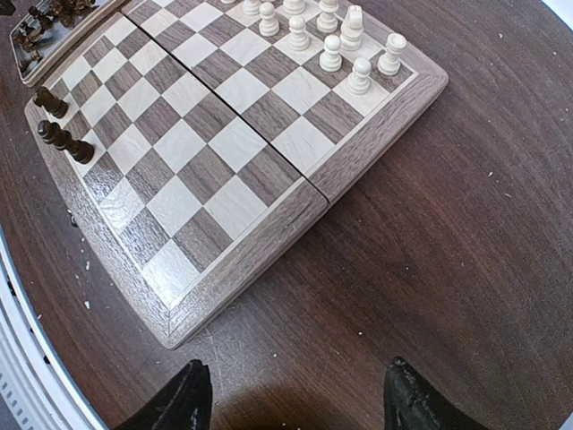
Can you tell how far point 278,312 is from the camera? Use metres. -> 0.198
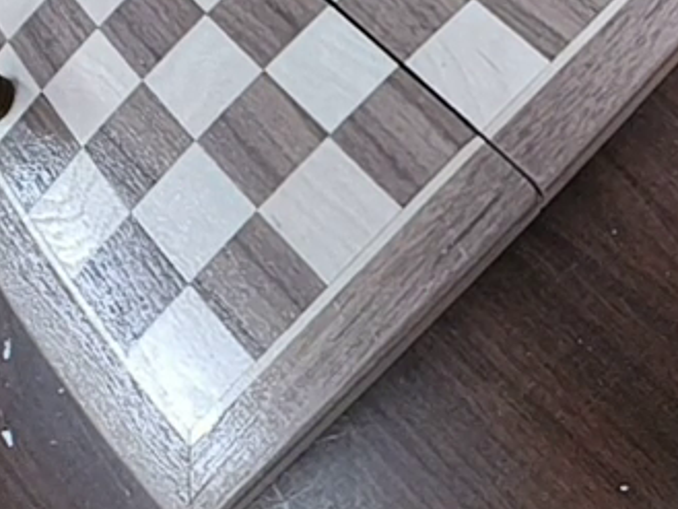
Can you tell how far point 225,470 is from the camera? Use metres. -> 0.192
